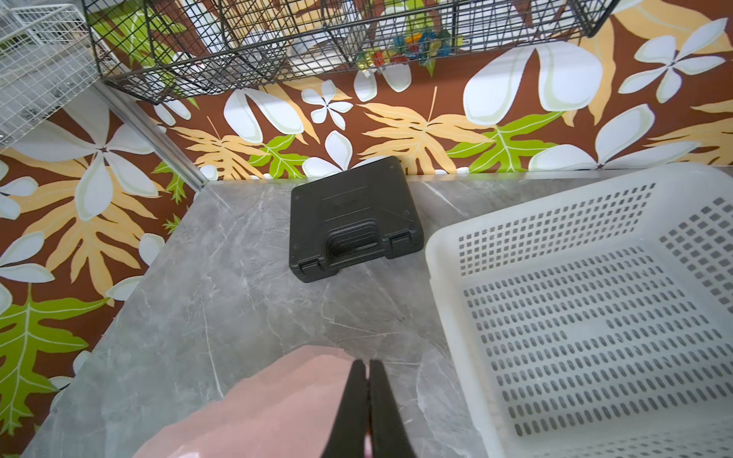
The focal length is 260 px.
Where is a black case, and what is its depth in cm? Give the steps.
Pixel: (355, 221)
Endpoints: (290, 237), (412, 201)
Size in the image = √((412 − 290)² + (237 − 201)²) = 127 px
Real size ≈ 22.4 cm
Depth = focal length × real size ÷ size in the image = 260 × 22.4 ÷ 127 = 45.9 cm
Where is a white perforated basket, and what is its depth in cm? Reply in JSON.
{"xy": [581, 283], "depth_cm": 35.8}
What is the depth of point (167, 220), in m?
0.707
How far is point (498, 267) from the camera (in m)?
0.388
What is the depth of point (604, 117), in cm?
40.5
